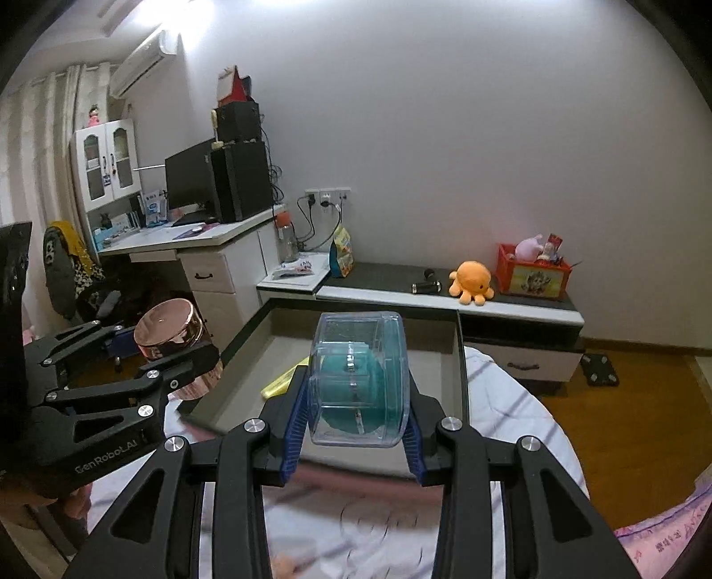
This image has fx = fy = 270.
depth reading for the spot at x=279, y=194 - 135.8cm.
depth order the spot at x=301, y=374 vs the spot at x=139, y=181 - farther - The spot at x=139, y=181.
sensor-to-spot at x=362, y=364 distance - 9.7cm.
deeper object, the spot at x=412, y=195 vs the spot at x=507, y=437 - The spot at x=412, y=195.
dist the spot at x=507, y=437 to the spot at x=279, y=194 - 145.2cm.
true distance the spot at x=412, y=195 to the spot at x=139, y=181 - 216.3cm.
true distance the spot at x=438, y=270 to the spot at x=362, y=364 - 125.6cm.
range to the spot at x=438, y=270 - 126.4cm.
